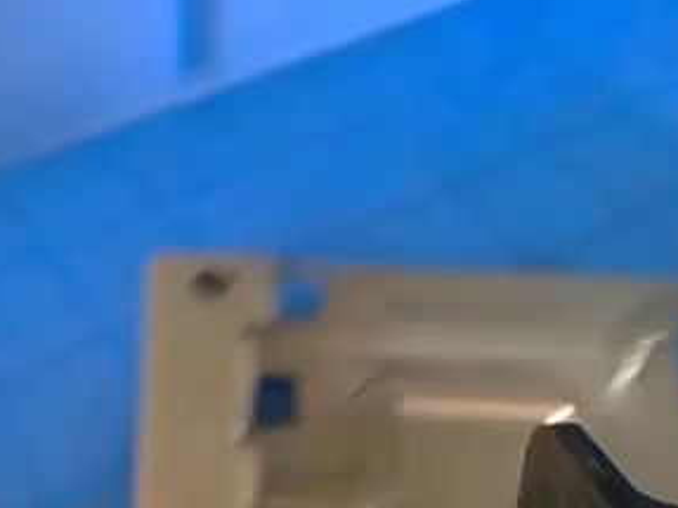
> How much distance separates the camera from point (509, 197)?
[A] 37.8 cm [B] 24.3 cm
B
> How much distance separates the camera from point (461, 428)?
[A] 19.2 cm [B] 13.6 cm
A
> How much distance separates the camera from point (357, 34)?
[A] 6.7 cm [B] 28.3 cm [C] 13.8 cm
B
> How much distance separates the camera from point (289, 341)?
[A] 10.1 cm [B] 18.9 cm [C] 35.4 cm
B
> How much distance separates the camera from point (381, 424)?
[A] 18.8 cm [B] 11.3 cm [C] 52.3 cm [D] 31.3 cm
A
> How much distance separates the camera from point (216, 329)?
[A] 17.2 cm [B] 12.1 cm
A
